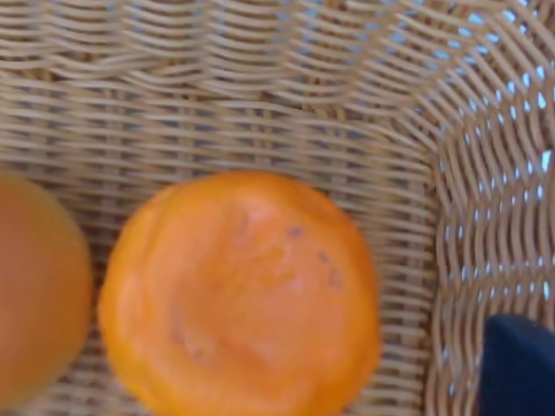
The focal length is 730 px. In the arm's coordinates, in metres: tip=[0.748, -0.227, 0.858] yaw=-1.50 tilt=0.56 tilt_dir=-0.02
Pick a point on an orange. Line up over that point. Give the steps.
Orange: pixel (240, 302)
Going straight down, the gripper lands at: (184, 338)
Offset right in the picture ≈ 0.015 m
Offset up in the picture ≈ 0.009 m
Picture right, in the arm's axes = (cos(yaw), sin(yaw)) = (cos(-1.50), sin(-1.50)) = (0.071, -0.997)
Picture up, in the arm's axes = (-sin(yaw), cos(yaw)) = (0.997, 0.071)
Move = offset right * picture right + offset up * picture up = 0.015 * (0.071, -0.997) + 0.009 * (0.997, 0.071) = (0.010, -0.014) m
Target = tip + move = (0.748, -0.227) + (0.010, -0.014) = (0.758, -0.241) m
Distance to move = sqrt(0.010^2 + (-0.014)^2) = 0.017 m
Lined up before the move (within 0.02 m)? 0.017 < 0.02, so yes
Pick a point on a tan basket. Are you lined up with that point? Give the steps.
Tan basket: pixel (161, 21)
Going straight down, the gripper lands at: (184, 338)
Offset right in the picture ≈ -0.005 m
Offset up in the picture ≈ 0.096 m
Picture right, in the arm's axes = (cos(yaw), sin(yaw)) = (cos(-1.50), sin(-1.50)) = (0.071, -0.997)
Picture up, in the arm's axes = (-sin(yaw), cos(yaw)) = (0.997, 0.071)
Move = offset right * picture right + offset up * picture up = -0.005 * (0.071, -0.997) + 0.096 * (0.997, 0.071) = (0.095, 0.012) m
Target = tip + move = (0.748, -0.227) + (0.095, 0.012) = (0.843, -0.215) m
Distance to move = sqrt(0.095^2 + 0.012^2) = 0.096 m
Lined up (within 0.02 m)? 0.096 >= 0.02, so no
